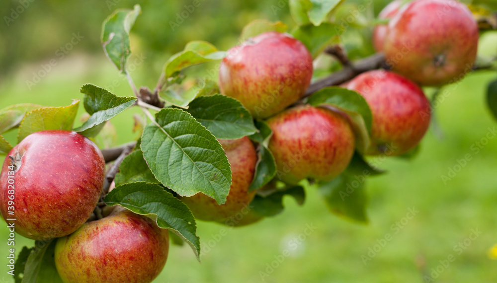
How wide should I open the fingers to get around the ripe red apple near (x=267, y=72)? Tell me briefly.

Just about 7.2 centimeters.

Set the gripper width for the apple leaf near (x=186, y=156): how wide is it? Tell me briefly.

The apple leaf near (x=186, y=156): about 4.5 centimeters.

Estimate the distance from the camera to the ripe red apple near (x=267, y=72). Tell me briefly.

46.2 centimeters from the camera.

